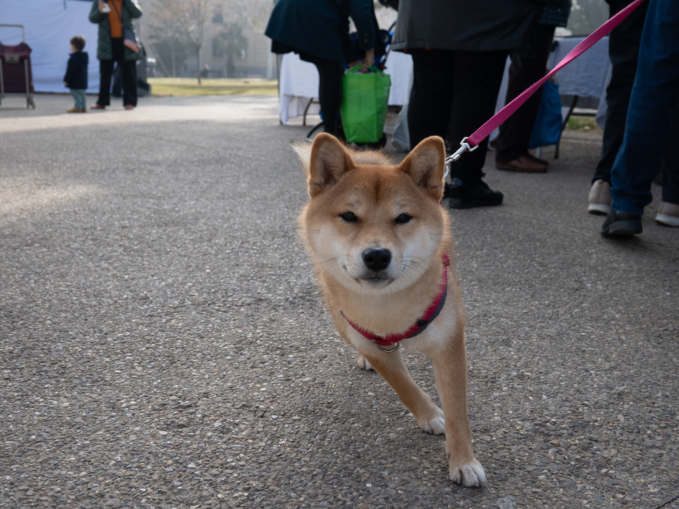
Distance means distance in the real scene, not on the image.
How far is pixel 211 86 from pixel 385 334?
2716cm

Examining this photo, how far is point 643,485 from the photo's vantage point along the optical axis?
1.59 meters

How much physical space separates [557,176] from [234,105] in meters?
9.88

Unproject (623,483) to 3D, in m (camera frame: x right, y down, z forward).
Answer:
(0.67, 0.54, 1.60)

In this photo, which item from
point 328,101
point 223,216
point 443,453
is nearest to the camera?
point 443,453

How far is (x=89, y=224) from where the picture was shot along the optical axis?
4.05 meters

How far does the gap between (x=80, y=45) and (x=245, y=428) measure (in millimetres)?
12408

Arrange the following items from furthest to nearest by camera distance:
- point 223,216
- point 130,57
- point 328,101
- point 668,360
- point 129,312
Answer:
1. point 130,57
2. point 328,101
3. point 223,216
4. point 129,312
5. point 668,360

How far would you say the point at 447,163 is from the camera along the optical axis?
208 centimetres

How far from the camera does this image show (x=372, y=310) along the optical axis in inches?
71.7

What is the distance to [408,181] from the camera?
200 cm

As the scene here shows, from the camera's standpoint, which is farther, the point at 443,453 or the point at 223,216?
the point at 223,216

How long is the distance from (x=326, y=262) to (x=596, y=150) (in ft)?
21.1

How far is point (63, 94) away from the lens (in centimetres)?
1893

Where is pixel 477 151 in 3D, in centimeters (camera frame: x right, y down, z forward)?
(93, -70, 456)

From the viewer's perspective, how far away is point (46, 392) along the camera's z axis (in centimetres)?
211

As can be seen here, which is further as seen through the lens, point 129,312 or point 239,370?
point 129,312

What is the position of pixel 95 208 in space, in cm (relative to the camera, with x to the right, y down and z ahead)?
(-151, -29, 444)

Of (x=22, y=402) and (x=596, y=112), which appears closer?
(x=22, y=402)

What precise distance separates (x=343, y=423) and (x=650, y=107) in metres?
2.46

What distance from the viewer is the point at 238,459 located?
1766mm

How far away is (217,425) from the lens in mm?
1928

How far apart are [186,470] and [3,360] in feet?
3.07
